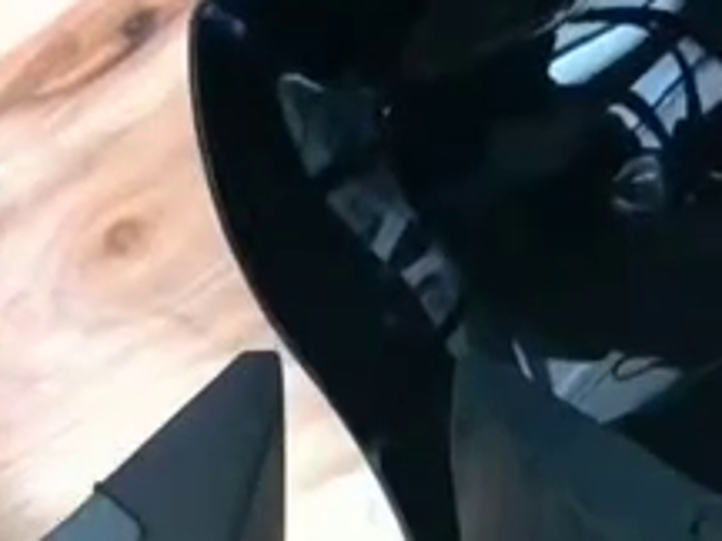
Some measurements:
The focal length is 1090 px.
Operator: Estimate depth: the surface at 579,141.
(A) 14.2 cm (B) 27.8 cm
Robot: (A)
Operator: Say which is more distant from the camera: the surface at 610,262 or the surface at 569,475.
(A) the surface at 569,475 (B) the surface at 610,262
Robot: (B)
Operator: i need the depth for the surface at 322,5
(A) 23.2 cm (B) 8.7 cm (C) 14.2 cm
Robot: (C)
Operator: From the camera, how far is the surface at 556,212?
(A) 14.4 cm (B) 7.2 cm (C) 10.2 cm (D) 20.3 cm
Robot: (A)
